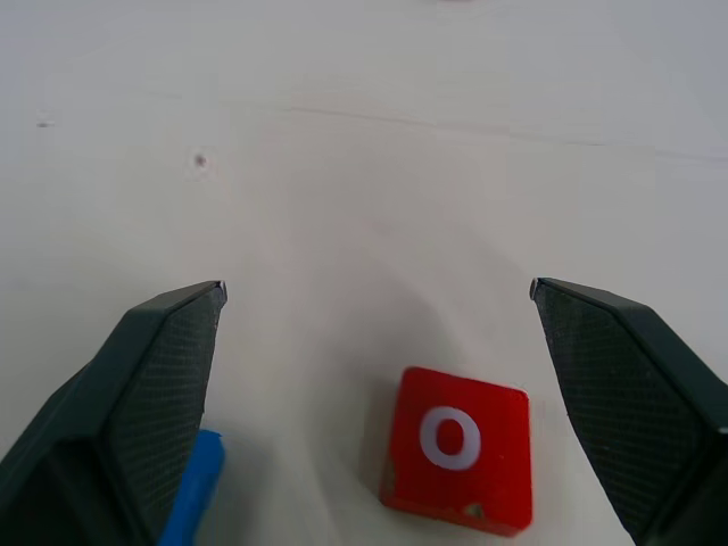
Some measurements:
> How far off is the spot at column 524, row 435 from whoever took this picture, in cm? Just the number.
10.2
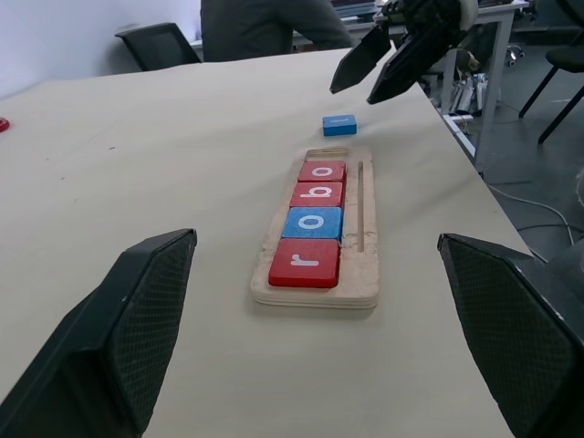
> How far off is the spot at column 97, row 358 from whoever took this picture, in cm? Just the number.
5.5
